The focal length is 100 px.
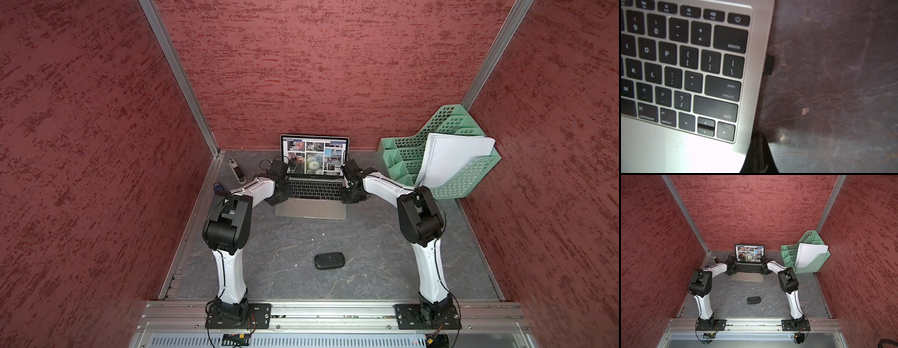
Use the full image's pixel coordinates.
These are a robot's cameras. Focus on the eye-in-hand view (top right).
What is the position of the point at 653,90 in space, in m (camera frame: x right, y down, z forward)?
(-0.096, 0.005, 0.089)

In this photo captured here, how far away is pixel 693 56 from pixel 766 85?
6.6 cm

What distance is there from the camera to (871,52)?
75 mm

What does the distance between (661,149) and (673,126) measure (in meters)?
0.033

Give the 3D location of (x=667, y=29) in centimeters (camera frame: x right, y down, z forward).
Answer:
(-7.4, -4.2, 7.9)

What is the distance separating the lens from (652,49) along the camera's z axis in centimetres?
8.3

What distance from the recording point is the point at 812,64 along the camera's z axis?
80 millimetres

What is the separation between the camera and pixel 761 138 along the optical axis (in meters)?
0.085

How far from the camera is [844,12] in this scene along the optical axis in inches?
2.85

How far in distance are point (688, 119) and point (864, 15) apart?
164mm

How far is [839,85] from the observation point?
8.1cm

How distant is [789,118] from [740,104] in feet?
0.152

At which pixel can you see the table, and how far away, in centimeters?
[831, 89], 8.3 centimeters

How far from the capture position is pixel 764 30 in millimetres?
76

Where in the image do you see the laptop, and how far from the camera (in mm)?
(665, 142), 99 mm

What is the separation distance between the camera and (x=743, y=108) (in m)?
0.085
